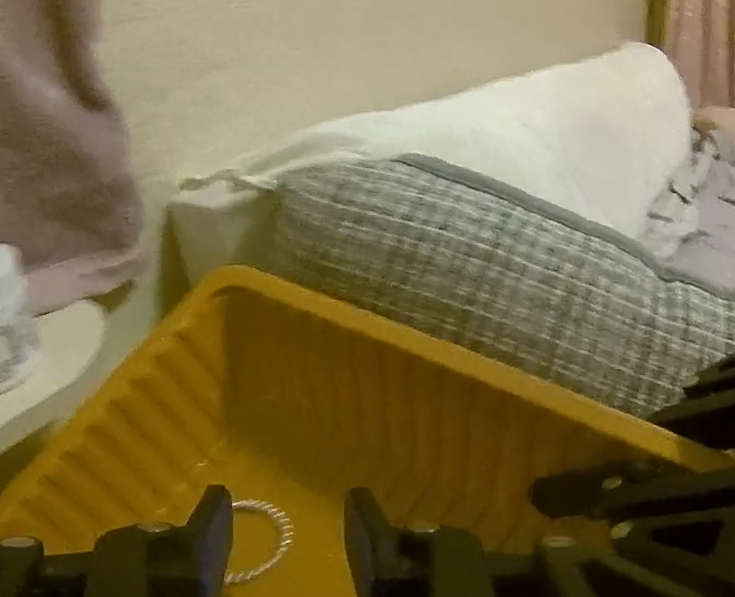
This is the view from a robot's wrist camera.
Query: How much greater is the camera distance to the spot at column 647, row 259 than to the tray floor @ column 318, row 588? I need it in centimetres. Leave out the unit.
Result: 7.1
